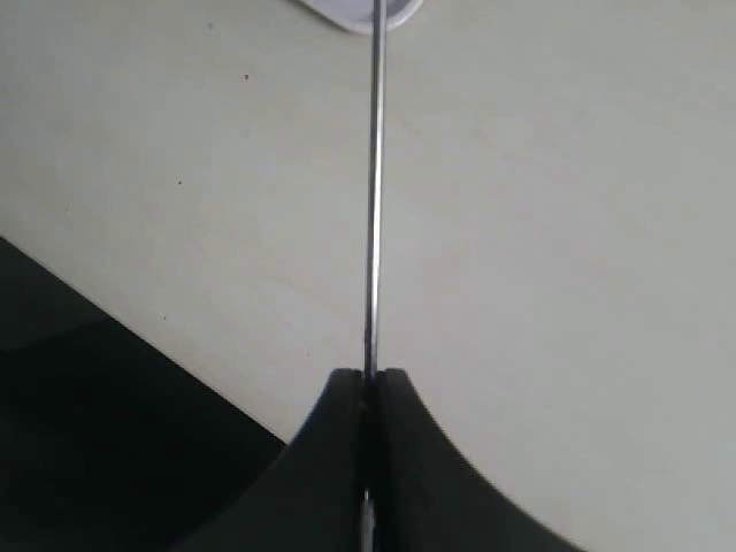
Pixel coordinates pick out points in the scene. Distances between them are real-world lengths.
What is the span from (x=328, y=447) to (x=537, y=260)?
0.247 meters

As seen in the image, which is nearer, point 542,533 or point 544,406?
point 542,533

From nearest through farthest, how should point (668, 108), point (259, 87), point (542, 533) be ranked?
point (542, 533) < point (668, 108) < point (259, 87)

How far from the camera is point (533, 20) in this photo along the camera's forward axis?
338mm

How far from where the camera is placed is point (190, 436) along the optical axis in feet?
1.030

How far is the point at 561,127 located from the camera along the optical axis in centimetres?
32.3

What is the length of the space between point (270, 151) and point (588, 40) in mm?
197

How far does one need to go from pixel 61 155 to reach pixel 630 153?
0.341m

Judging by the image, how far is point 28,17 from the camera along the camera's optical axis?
386mm

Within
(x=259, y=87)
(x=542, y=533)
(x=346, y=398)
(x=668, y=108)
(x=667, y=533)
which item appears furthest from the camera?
(x=259, y=87)

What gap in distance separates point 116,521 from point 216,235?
0.165m

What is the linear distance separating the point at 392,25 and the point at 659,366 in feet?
0.788

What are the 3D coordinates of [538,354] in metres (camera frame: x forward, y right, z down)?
(0.299, 0.091, 0.053)

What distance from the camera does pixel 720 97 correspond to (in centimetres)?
31.5

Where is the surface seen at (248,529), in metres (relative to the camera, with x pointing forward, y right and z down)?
(0.064, -0.013, 0.031)

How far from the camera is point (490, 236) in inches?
12.41

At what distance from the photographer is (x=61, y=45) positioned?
378 millimetres

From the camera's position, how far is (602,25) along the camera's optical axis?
332 mm

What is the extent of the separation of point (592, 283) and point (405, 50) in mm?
175

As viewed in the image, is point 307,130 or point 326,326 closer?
point 326,326

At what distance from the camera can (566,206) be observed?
1.028ft

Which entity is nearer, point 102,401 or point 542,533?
point 542,533

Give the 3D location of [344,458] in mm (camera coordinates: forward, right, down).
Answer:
(82, -3, 30)
